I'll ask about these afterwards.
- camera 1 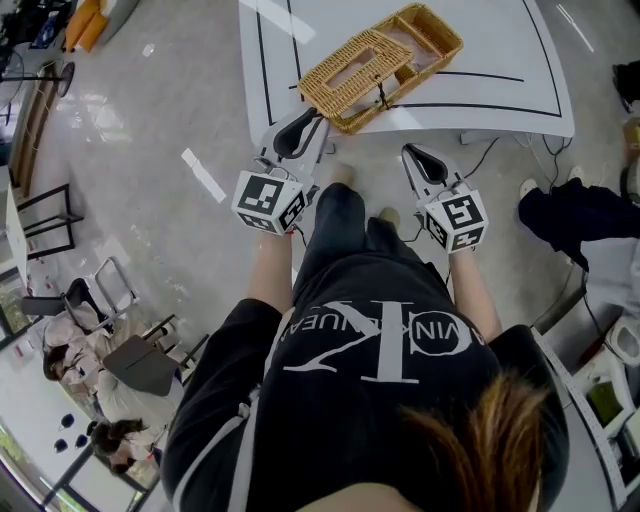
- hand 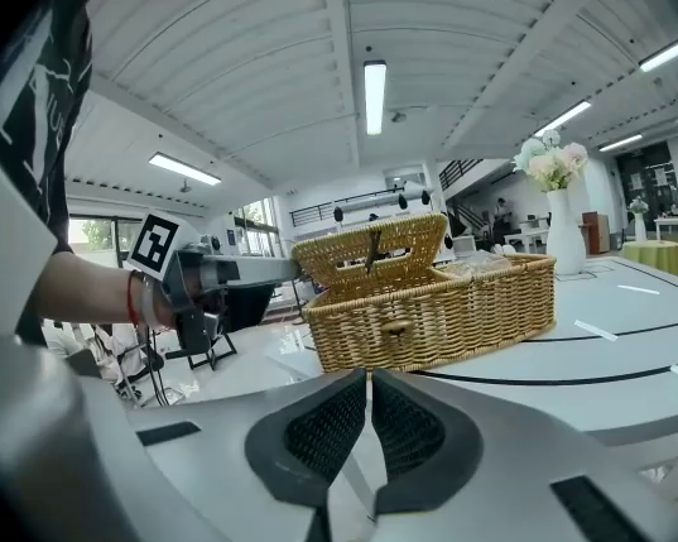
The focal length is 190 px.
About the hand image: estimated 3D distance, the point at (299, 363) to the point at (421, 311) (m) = 0.2
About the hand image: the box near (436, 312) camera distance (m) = 0.2
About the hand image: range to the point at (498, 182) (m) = 4.2
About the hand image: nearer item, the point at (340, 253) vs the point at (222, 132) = point at (340, 253)
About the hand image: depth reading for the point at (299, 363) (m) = 0.3
